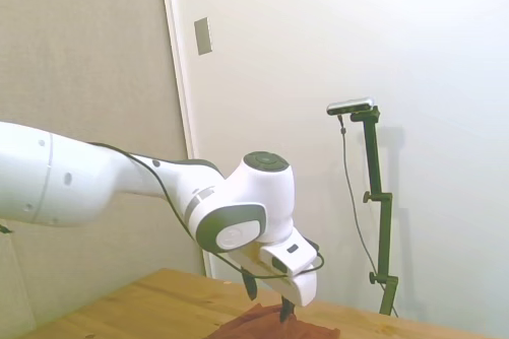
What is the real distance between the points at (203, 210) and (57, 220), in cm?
19.8
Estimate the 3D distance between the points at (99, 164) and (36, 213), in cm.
8.7
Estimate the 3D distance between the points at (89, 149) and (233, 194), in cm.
20.4
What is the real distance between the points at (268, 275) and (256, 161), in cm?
22.8
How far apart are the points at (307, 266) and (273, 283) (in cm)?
9.1
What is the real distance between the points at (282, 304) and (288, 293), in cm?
5.3
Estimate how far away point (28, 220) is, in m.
0.46
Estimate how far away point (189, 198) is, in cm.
59.9
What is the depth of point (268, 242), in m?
0.64
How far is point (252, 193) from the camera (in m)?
0.57
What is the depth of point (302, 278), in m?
0.64
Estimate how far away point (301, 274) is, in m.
0.65
